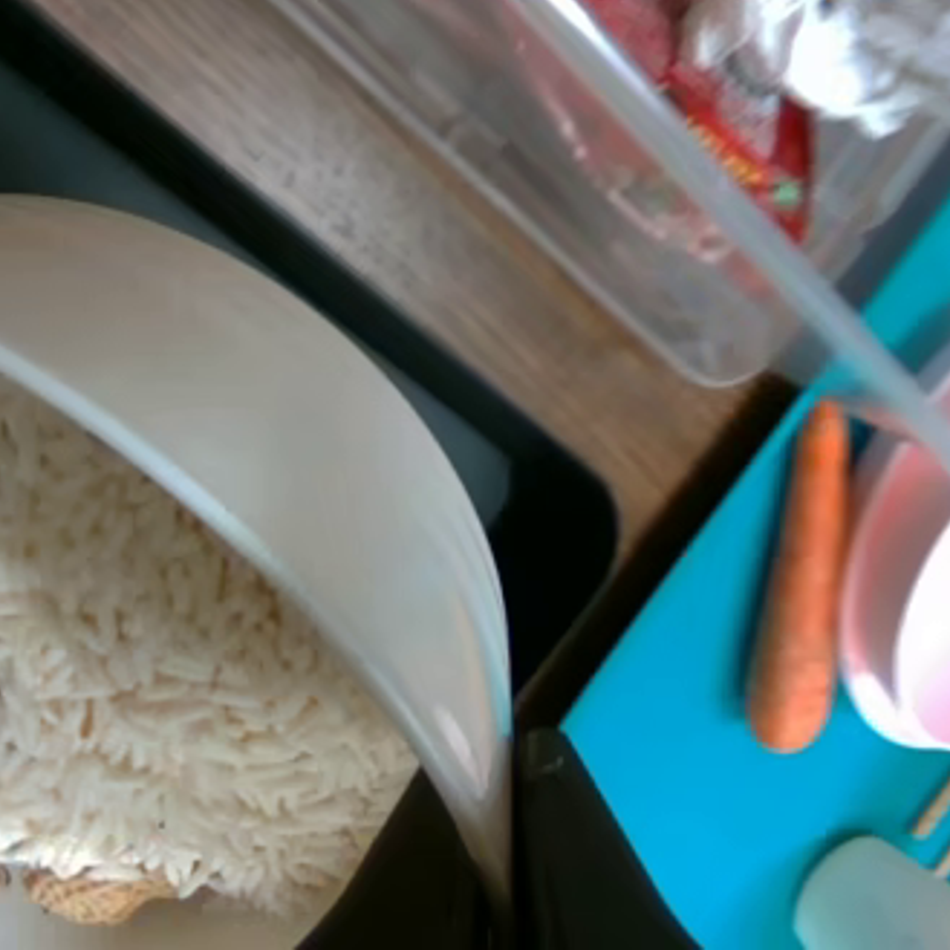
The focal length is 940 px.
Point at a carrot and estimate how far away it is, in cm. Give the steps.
Location: (795, 651)
Endpoints: (782, 752), (832, 403)
Apparent size = √((832 − 782)² + (752 − 403)²) = 353 px
Real size ≈ 12.0 cm
Depth = focal length × real size ÷ apparent size = 940 × 12.0 ÷ 353 = 32.0 cm
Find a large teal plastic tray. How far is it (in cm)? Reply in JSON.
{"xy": [729, 809], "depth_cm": 36.2}
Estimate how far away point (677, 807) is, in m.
0.348
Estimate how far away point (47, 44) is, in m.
0.184
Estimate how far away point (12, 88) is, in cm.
18.4
